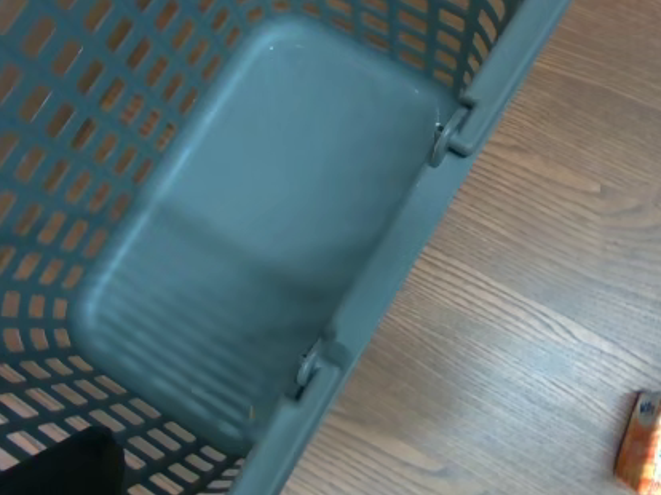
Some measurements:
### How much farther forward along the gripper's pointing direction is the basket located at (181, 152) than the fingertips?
399 mm

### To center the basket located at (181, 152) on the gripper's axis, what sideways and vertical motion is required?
Left 198 mm; down 36 mm

